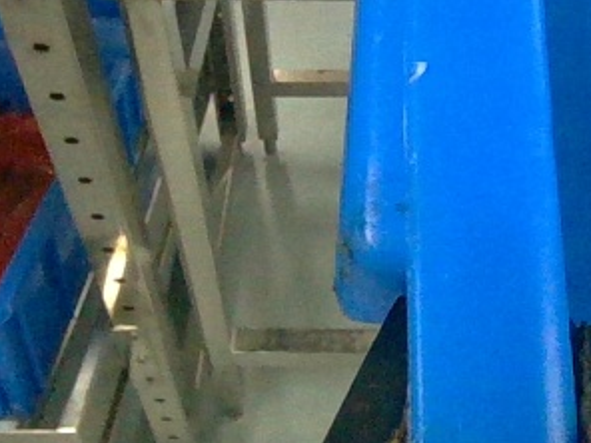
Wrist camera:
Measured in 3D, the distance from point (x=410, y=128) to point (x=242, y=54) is 138.5cm.
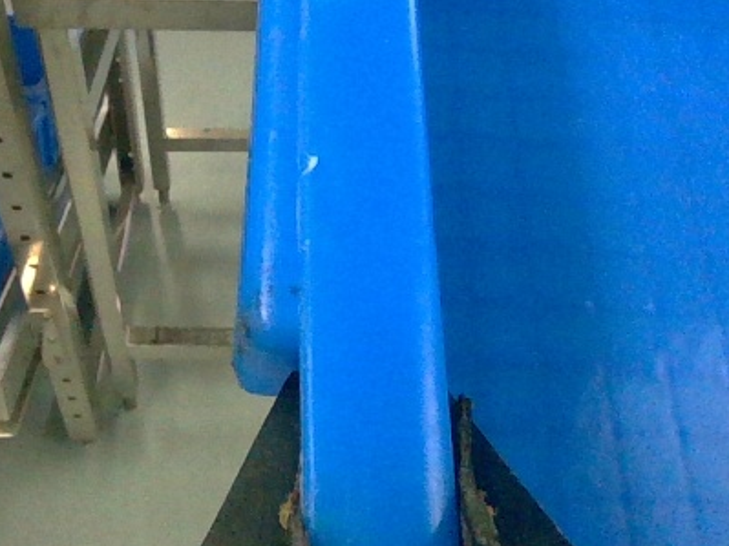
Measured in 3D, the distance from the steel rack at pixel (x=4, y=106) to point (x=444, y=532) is 79.4cm.
